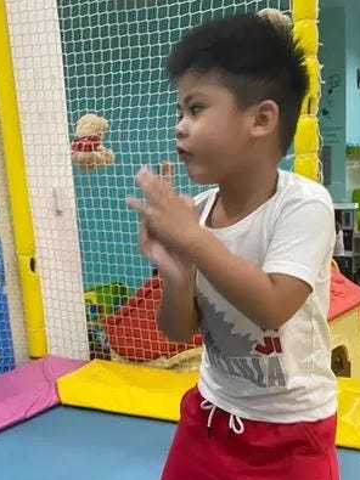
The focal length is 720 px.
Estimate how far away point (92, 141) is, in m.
2.742
